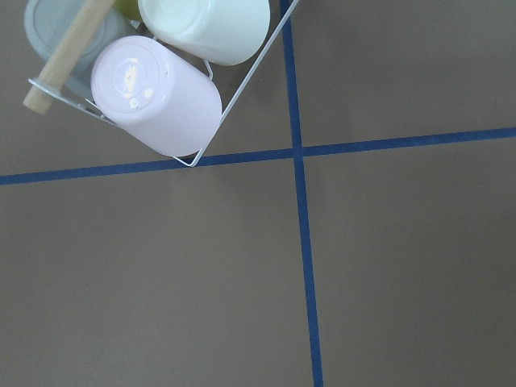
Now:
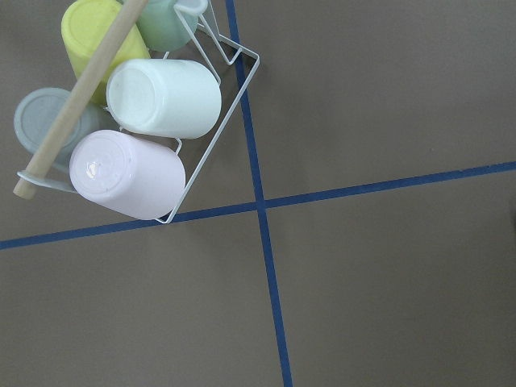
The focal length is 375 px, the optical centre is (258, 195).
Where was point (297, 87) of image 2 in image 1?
[348, 18]
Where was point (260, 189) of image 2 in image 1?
[298, 135]
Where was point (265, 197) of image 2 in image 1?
[304, 144]
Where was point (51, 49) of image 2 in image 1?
out of view
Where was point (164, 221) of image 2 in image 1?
[189, 163]
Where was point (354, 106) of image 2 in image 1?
[413, 44]
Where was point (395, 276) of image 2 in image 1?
[442, 240]
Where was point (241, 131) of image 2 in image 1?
[281, 65]
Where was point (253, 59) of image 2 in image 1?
out of view
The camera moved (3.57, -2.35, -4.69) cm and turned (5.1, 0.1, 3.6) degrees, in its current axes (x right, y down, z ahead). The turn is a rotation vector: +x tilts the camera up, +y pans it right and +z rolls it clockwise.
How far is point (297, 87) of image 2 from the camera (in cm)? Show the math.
In image 1: (348, 18)
Lens distortion: small
Without the rotation = (348, 18) rotated by (-5.1, -0.1, -3.6) degrees = (334, 52)
Parallax in x = 334 - 297 = 37 px
Pixels from centre = 334 - 258 = 76 px
Depth = (focal length × move right - pixels from centre × move ahead) / parallax = (375 × 3.57 - 76 × (-4.69)) / 37 = (1338.75 - (-356.44)) / 37 = 1695.19 / 37 = 45.8 cm
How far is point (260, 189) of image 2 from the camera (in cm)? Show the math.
In image 1: (298, 135)
Lens distortion: small
Without the rotation = (298, 135) rotated by (-5.1, -0.1, -3.6) degrees = (294, 166)
Parallax in x = 294 - 260 = 34 px
Pixels from centre = 294 - 258 = 36 px
Depth = (focal length × move right - pixels from centre × move ahead) / parallax = (375 × 3.57 - 36 × (-4.69)) / 34 = (1338.75 - (-168.84)) / 34 = 1507.59 / 34 = 44.3 cm
